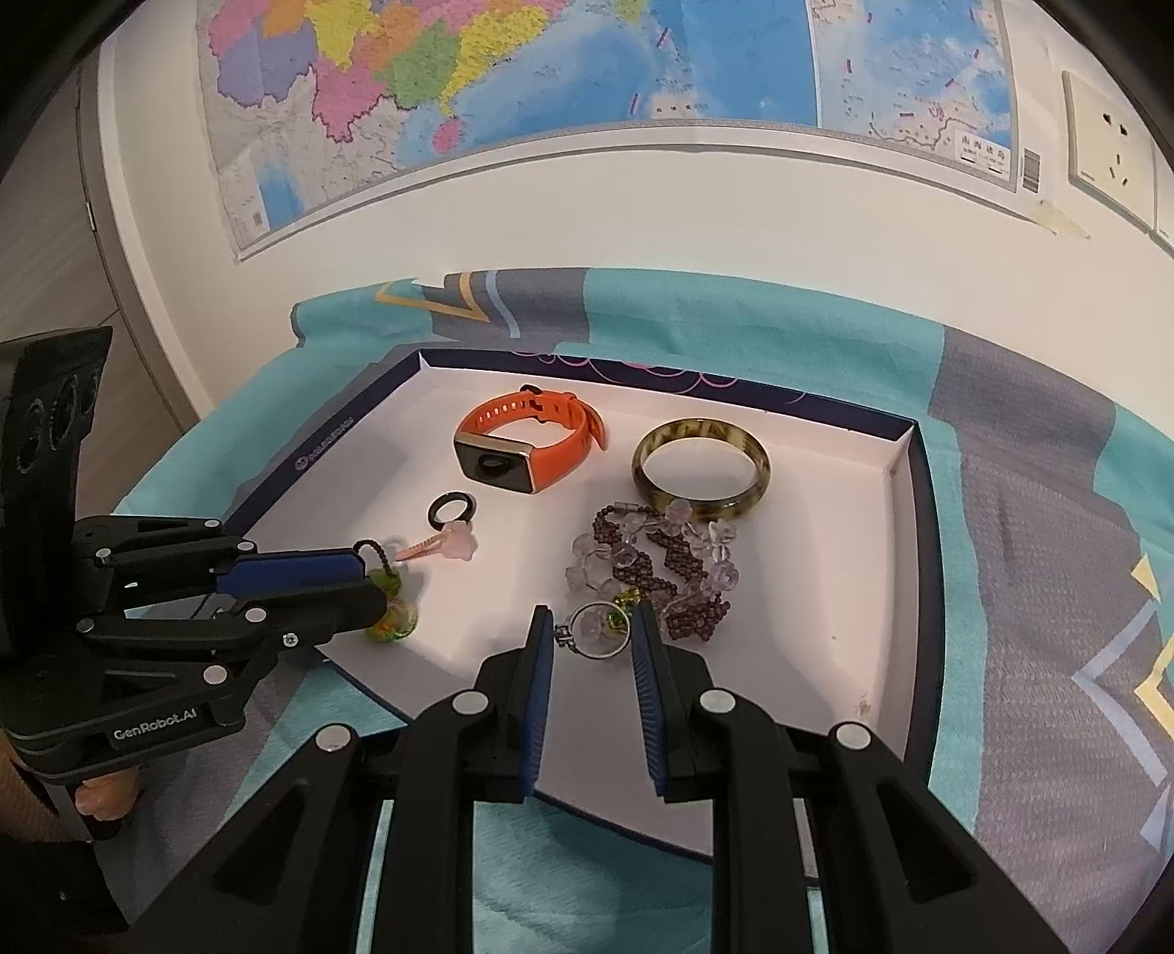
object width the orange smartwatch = 69 millimeters
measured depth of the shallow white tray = 138 millimeters
